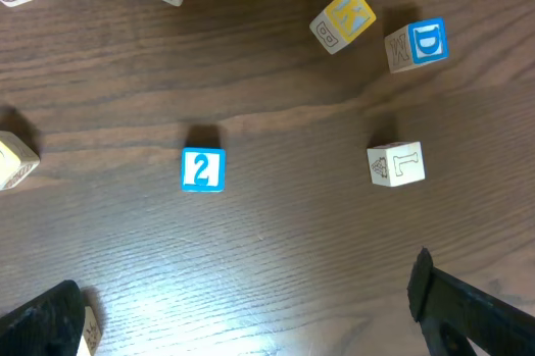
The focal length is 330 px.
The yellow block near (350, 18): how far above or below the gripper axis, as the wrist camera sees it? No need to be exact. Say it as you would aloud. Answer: Eight centimetres up.
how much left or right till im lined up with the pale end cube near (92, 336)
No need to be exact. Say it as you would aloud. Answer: Eleven centimetres to the left.
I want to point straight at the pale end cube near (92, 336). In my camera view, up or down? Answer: Down.
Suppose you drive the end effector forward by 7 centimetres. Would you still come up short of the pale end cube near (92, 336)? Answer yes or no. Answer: Yes.
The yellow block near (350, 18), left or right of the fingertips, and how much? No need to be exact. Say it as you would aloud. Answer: Eight centimetres to the right.
